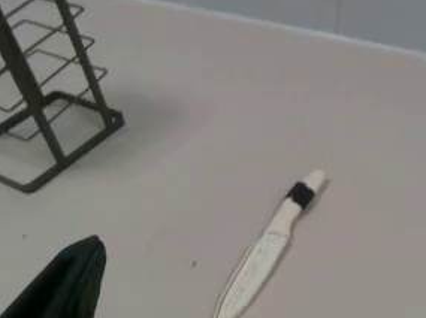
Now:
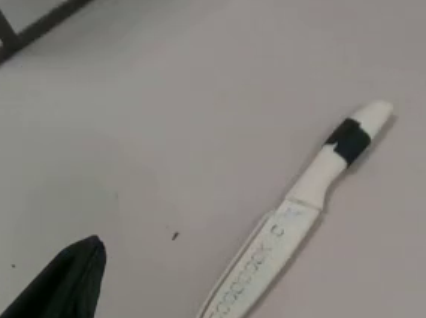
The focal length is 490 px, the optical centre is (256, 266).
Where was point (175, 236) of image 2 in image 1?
[194, 264]
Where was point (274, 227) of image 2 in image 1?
[259, 250]
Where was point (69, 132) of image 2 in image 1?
[111, 211]
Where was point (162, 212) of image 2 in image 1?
[182, 251]
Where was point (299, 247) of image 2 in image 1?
[278, 260]
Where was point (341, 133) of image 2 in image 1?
[295, 190]
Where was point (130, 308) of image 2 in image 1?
[170, 310]
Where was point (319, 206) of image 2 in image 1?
[287, 235]
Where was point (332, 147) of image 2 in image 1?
[290, 199]
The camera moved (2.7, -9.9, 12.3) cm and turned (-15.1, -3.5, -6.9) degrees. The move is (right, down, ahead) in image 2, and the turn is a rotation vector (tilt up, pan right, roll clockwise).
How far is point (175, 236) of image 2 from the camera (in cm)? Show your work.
In image 1: (194, 264)
Lens distortion: small
Without the rotation = (194, 264) rotated by (15.1, 3.5, 6.9) degrees = (231, 126)
Disparity in y = 126 - 236 = -110 px
Pixels from centre = 126 - 266 = -140 px
Depth = (focal length * move down - pixels from centre * move ahead) / disparity = (490 * (-9.9) - (-140) * 12.3) / (-110) = (-4851 - (-1722)) / (-110) = -3129 / (-110) = 28.4 cm
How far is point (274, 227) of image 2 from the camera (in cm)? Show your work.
In image 1: (259, 250)
Lens distortion: small
Without the rotation = (259, 250) rotated by (15.1, 3.5, 6.9) degrees = (300, 119)
Disparity in y = 119 - 227 = -108 px
Pixels from centre = 119 - 266 = -147 px
Depth = (focal length * move down - pixels from centre * move ahead) / disparity = (490 * (-9.9) - (-147) * 12.3) / (-108) = (-4851 - (-1808.1)) / (-108) = -3042.9 / (-108) = 28.2 cm
